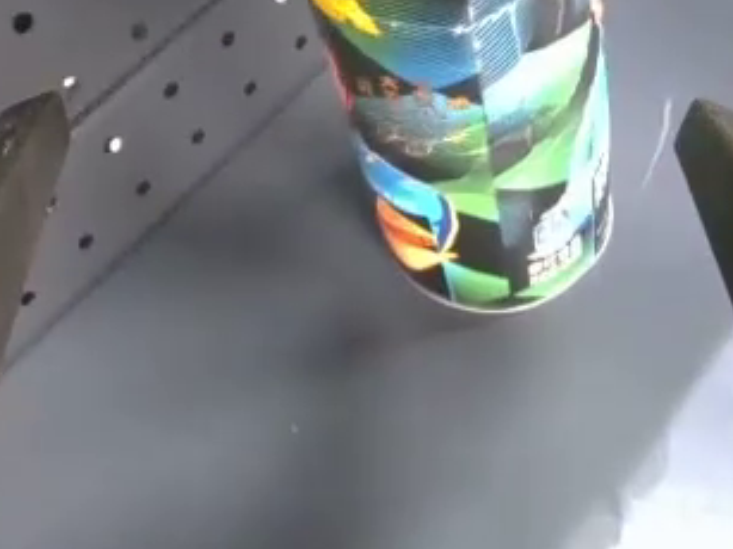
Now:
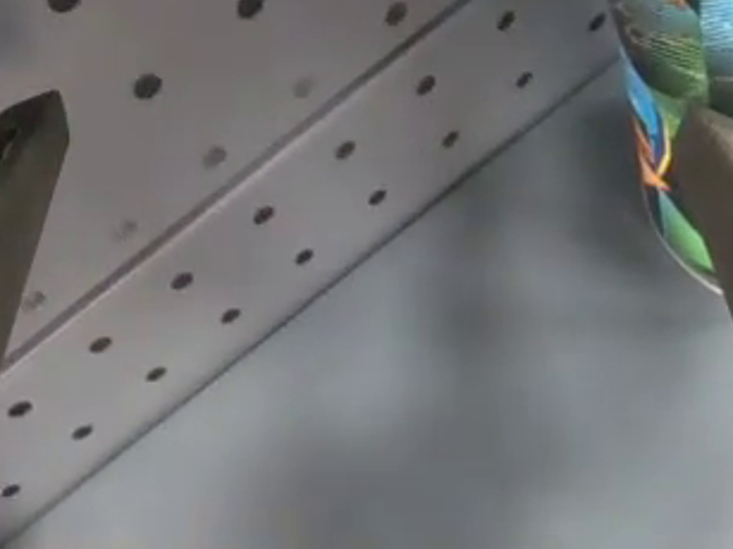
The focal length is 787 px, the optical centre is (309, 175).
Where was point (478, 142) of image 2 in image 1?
[220, 138]
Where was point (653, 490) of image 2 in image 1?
[359, 360]
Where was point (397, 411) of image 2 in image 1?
[171, 347]
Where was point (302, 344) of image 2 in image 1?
[89, 314]
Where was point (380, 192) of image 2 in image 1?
[144, 181]
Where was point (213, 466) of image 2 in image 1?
[19, 423]
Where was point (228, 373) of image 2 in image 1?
[26, 348]
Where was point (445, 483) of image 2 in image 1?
[211, 389]
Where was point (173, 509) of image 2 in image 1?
out of view
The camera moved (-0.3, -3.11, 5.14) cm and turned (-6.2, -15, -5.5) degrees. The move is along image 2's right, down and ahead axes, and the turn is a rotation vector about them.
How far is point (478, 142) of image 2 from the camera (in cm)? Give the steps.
Match in image 1: (220, 138)
Lens distortion: small
Corrected for the turn = (220, 138) rotated by (6.2, 15, 5.5) degrees = (436, 53)
Shift in y = 53 - 142 = -89 px
Pixels from centre = 53 - 175 = -122 px
Depth = (focal length * move down - pixels from centre * move ahead) / shift = (787 * (-3.11) - (-122) * 5.14) / (-89) = (-2447.57 - (-627.08)) / (-89) = -1820.49 / (-89) = 20.5 cm
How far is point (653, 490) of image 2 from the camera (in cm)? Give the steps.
Match in image 1: (359, 360)
Lens distortion: small
Corrected for the turn = (359, 360) rotated by (6.2, 15, 5.5) degrees = (556, 293)
Shift in y = 293 - 490 = -197 px
Pixels from centre = 293 - 175 = 118 px
Depth = (focal length * move down - pixels from centre * move ahead) / shift = (787 * (-3.11) - 118 * 5.14) / (-197) = (-2447.57 - 606.52) / (-197) = -3054.09 / (-197) = 15.5 cm
